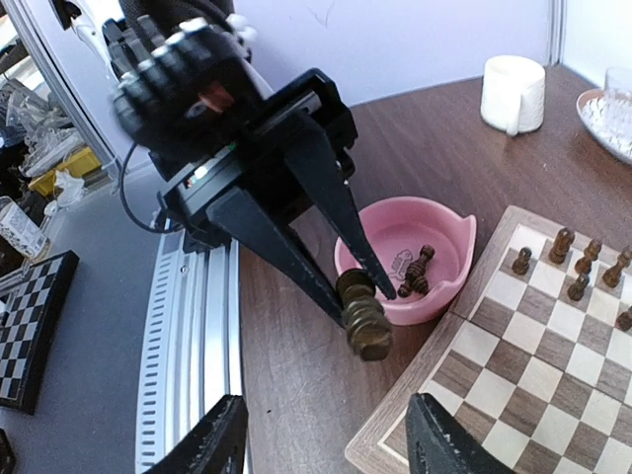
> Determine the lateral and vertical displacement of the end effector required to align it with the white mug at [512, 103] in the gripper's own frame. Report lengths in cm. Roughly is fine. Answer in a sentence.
Jog 24 cm to the right and 10 cm up.
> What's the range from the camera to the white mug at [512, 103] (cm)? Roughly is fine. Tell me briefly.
About 36 cm from the camera.
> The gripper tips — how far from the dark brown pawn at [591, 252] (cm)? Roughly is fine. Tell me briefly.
Something like 26 cm.
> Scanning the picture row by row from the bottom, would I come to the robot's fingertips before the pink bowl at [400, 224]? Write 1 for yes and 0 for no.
1.
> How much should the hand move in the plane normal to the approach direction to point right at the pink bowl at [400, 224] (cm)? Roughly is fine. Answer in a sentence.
Aligning the claw with the pink bowl at [400, 224] in the tool frame takes 8 cm to the right and 4 cm down.
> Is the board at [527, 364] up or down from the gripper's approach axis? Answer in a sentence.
In gripper coordinates, the vertical direction toward the board at [527, 364] is down.
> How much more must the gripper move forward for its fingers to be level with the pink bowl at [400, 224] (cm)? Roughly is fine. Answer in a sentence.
I'd say 27 cm.
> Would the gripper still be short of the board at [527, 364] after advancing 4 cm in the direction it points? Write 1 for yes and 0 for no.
1
